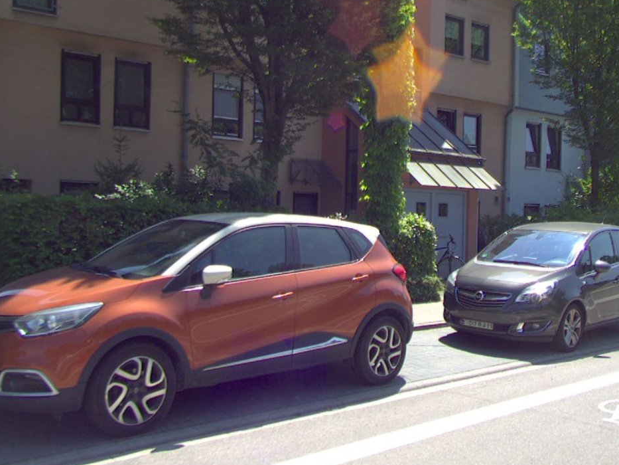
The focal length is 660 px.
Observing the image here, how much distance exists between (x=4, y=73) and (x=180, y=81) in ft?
12.4

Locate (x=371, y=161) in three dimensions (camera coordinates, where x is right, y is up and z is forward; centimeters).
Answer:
(113, 124, 1203)

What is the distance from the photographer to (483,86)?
20.5m

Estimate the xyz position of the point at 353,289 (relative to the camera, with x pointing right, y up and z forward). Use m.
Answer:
(0.40, -0.51, 6.12)

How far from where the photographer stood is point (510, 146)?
71.1 ft

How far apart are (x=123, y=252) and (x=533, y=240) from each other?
22.9 feet

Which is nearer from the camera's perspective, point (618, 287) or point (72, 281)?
point (72, 281)

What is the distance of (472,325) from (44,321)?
18.2 ft

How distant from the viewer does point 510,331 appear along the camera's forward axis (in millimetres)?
8112

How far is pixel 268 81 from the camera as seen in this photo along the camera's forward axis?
11.4m

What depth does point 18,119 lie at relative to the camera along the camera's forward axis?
1341 centimetres

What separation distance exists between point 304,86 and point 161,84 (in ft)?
17.1

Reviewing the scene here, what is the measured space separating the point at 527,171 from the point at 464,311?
14.8 meters

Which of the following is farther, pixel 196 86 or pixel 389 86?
pixel 196 86

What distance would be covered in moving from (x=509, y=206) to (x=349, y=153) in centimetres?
755

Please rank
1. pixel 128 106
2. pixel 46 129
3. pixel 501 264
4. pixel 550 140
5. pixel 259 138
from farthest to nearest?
pixel 550 140, pixel 128 106, pixel 46 129, pixel 259 138, pixel 501 264

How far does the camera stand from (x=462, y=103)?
2036 cm

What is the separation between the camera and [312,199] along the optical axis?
1757 centimetres

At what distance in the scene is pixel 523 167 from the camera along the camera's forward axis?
2200 centimetres

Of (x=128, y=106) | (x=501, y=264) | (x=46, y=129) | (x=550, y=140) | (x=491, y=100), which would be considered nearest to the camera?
(x=501, y=264)

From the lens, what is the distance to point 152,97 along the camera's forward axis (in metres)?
15.0

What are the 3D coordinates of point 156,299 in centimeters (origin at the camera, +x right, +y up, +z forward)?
(-112, -47, 484)

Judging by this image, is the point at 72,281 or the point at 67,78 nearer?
the point at 72,281
